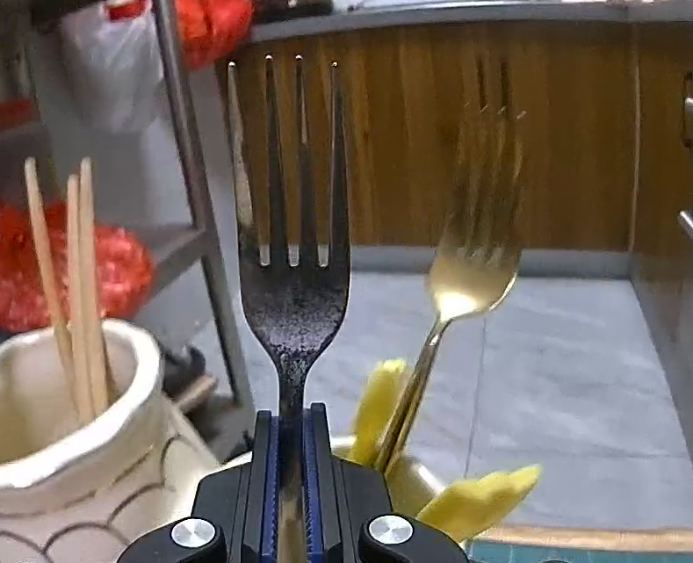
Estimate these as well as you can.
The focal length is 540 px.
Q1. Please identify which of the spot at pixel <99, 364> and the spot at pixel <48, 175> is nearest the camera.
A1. the spot at pixel <99, 364>

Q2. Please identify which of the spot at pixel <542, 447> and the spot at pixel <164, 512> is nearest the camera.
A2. the spot at pixel <164, 512>

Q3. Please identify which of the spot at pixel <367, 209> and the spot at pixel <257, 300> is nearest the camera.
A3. the spot at pixel <257, 300>

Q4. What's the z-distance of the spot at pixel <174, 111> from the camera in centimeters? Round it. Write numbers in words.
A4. seventy-five centimetres

